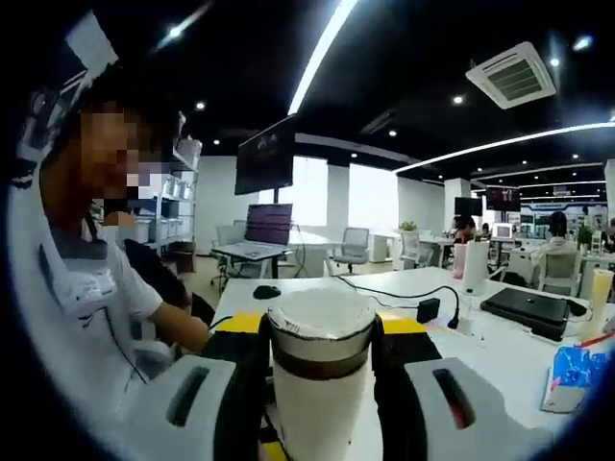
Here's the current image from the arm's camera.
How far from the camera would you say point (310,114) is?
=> It's 335.6 cm away.
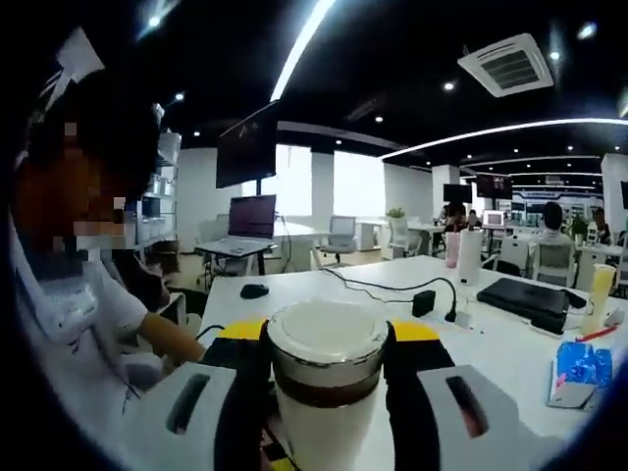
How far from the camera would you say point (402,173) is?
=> It's 565.4 cm away.
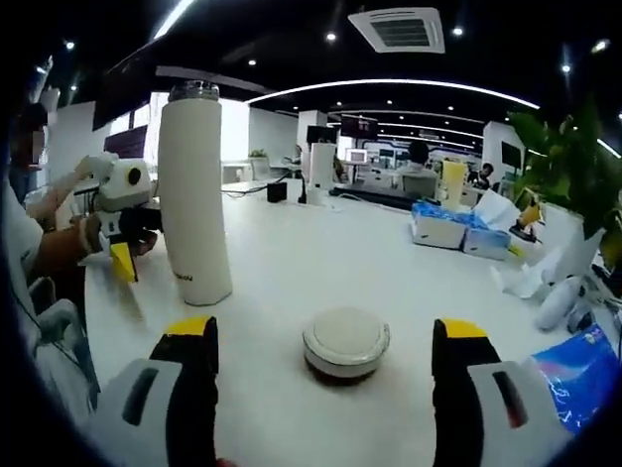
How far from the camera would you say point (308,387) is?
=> It's 12.0 cm away.
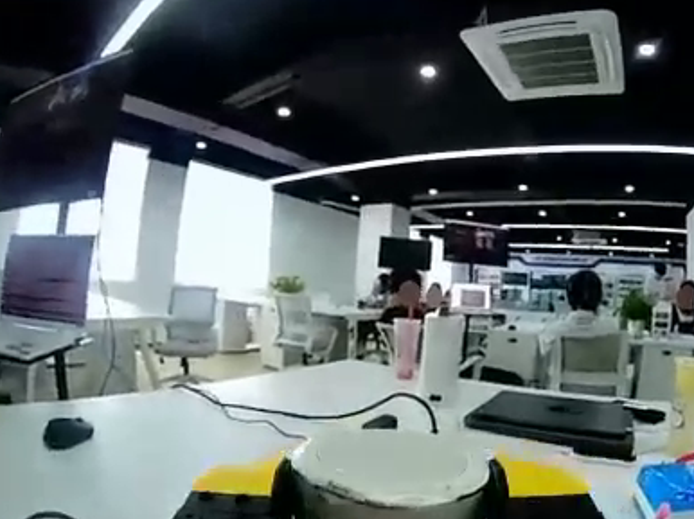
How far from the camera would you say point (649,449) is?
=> It's 45.3 cm away.
